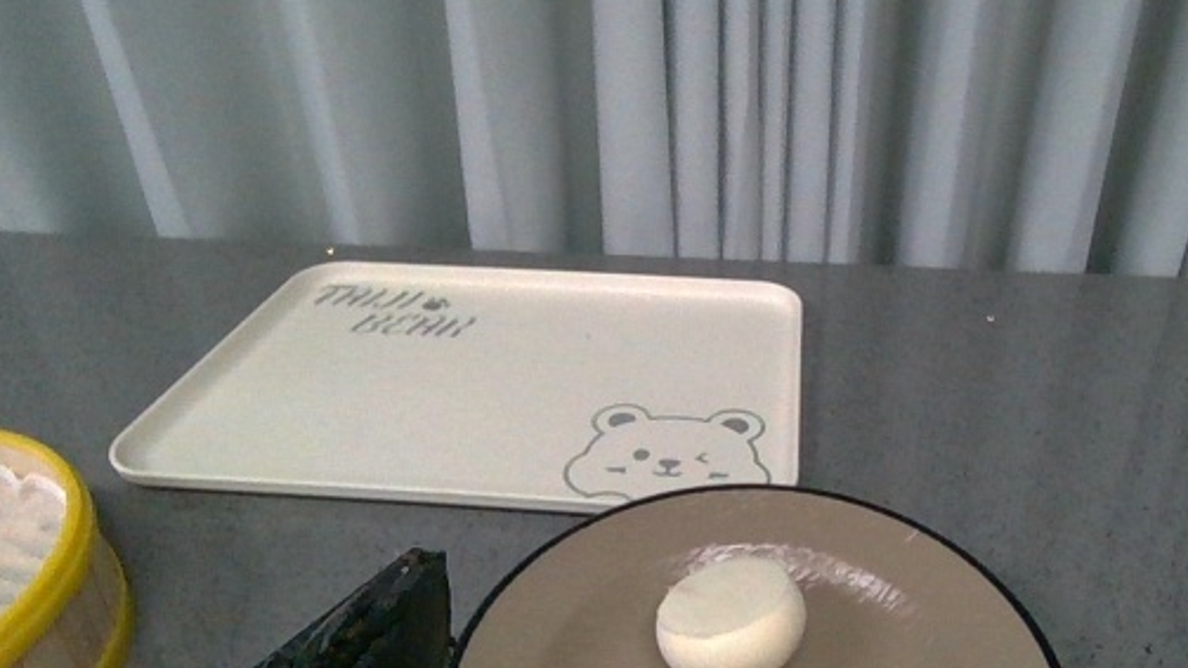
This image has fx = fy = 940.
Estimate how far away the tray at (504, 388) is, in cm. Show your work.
Real span ~ 37.5 cm
Edge pixels: (189, 371), (798, 403)
Apparent span = sqrt((798 - 189)**2 + (403 - 371)**2) = 610 px
Depth = focal length * real span / apparent span = 940 * 37.5 / 610 = 57.8 cm
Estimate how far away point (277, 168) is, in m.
0.772
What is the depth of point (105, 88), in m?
0.731
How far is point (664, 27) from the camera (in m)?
0.663
